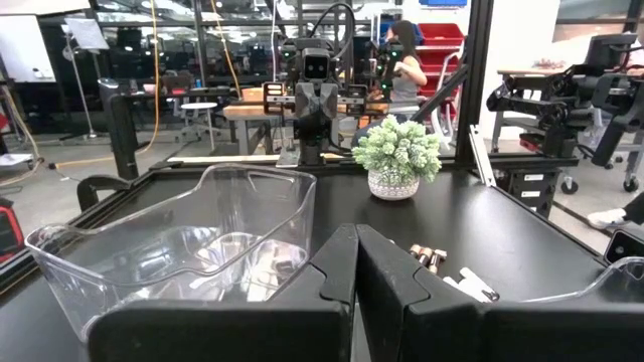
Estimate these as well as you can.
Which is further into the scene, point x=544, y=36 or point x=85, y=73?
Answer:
point x=85, y=73
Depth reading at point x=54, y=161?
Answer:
3.20 m
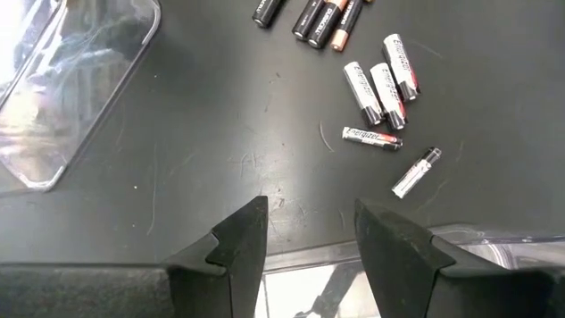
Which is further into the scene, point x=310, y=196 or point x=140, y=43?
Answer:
point x=140, y=43
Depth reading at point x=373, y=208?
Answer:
0.09 m
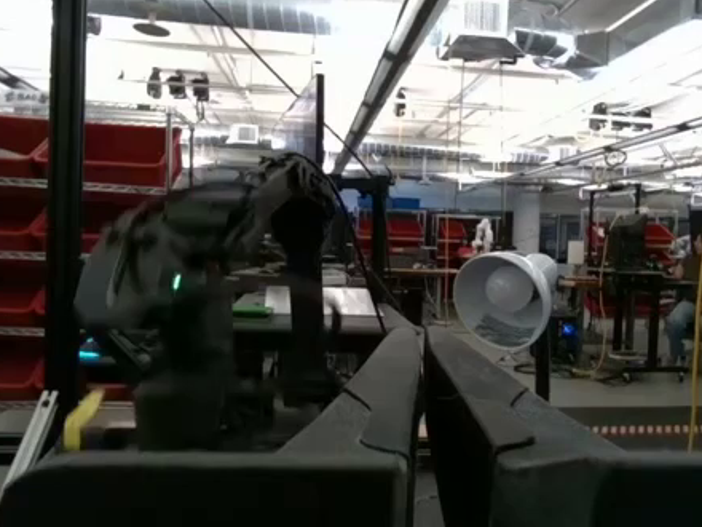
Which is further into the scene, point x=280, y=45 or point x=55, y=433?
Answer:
point x=280, y=45
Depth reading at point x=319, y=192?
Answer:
0.65 m
